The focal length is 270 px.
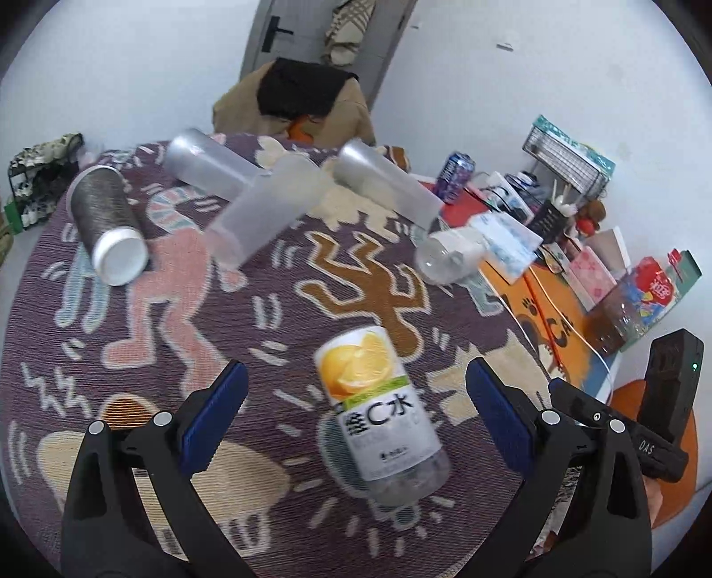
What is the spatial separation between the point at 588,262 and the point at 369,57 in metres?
1.656

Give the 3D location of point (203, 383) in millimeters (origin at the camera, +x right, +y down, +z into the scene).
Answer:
(-124, 80, 188)

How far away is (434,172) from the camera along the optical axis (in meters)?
1.230

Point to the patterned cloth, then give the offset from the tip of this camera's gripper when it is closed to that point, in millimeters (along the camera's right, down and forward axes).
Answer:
[267, 320], offset (-84, -1, 119)

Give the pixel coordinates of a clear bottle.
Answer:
(445, 258)

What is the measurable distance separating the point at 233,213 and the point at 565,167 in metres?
0.814

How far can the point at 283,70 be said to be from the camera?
2.352 feet

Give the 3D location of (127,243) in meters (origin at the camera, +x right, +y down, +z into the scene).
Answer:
(-0.217, -0.039, 0.189)

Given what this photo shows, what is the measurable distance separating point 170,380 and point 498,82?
133.7cm

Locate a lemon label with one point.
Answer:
[378,409]

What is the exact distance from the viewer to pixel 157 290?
8.78 inches

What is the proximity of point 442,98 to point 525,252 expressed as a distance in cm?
108.8

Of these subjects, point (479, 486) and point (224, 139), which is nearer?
point (479, 486)

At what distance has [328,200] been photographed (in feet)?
1.370

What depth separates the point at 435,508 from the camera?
17.1cm

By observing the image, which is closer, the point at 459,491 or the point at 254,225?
the point at 459,491

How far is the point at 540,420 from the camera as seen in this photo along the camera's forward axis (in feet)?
0.206

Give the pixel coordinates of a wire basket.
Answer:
(565, 160)

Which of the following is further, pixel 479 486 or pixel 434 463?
pixel 479 486

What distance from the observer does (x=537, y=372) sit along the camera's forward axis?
0.302m

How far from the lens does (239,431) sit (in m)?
0.174
